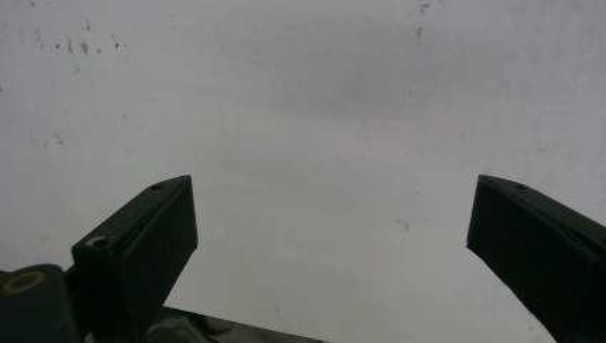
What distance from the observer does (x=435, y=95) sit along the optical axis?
6.26 inches

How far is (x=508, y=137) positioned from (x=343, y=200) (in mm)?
92

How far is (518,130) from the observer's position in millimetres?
157

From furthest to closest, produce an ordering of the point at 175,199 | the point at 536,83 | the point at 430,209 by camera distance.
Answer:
the point at 430,209 > the point at 536,83 > the point at 175,199

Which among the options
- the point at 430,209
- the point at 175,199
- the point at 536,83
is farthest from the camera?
the point at 430,209

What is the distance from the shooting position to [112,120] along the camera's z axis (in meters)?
0.199

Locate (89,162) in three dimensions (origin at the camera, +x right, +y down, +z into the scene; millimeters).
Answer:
(-146, -6, 212)

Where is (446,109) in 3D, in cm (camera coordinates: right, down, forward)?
(7.4, -3.2, 16.0)

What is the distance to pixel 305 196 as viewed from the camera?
0.620 feet

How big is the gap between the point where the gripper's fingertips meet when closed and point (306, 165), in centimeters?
7.2

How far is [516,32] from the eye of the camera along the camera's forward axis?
14.5 centimetres

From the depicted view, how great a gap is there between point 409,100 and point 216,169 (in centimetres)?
12.0

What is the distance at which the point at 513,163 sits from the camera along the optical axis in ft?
0.531

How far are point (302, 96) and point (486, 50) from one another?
0.094 m

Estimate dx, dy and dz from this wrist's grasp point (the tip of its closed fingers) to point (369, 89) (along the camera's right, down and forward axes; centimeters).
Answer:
(2.7, -5.0, 5.2)

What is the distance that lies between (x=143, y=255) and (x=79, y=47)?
0.184 m

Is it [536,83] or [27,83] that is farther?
[27,83]

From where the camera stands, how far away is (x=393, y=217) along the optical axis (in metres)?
0.183

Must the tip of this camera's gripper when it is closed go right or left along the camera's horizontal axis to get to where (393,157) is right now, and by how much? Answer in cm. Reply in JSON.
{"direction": "right", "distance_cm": 4.2}

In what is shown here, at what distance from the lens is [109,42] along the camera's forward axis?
0.603 ft

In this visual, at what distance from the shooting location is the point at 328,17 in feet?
0.518

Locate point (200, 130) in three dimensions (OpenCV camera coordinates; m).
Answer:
(-0.062, -0.025, 0.189)

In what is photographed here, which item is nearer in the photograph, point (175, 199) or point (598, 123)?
point (175, 199)

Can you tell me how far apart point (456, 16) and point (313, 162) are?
102mm

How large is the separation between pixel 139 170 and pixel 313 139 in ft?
0.393

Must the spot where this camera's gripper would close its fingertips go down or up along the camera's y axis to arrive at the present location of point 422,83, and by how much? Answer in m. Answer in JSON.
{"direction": "up", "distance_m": 0.051}

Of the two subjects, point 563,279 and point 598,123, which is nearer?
point 563,279
